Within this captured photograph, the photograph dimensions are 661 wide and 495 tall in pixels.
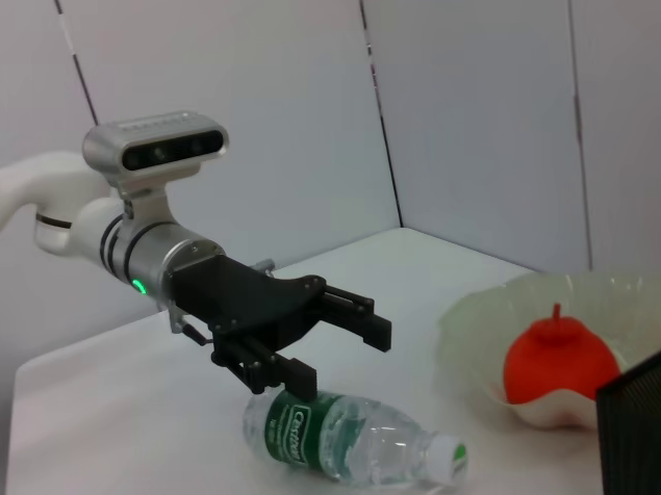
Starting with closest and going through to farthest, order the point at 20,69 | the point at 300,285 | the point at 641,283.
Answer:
the point at 300,285, the point at 641,283, the point at 20,69

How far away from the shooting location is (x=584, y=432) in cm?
47.1

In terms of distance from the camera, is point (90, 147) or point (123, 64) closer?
point (90, 147)

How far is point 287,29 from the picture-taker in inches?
34.99

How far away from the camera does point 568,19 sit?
0.58 metres

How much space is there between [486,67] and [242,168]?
1.230ft

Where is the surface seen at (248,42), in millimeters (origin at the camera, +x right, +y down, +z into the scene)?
(-113, -283, 873)

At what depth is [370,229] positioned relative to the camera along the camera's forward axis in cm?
101.4

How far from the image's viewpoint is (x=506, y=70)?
0.68 m

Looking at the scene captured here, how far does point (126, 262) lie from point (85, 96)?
1.451 feet

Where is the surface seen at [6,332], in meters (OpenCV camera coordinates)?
(-0.423, 0.111, 0.837)

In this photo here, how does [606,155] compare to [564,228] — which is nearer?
[606,155]

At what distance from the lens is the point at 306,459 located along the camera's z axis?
46.7 centimetres

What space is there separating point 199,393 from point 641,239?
457 millimetres

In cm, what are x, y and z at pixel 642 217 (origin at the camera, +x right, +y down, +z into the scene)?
(28.4, -2.7, 57.7)

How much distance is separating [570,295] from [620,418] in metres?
0.29

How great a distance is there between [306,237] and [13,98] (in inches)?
17.09

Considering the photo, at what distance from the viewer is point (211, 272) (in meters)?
0.43

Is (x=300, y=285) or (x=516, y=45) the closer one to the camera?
(x=300, y=285)

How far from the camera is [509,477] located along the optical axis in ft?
1.46

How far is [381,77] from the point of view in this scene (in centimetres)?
93.4

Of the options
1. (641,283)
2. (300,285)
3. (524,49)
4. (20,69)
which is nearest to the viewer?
(300,285)

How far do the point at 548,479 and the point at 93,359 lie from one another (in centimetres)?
57.5
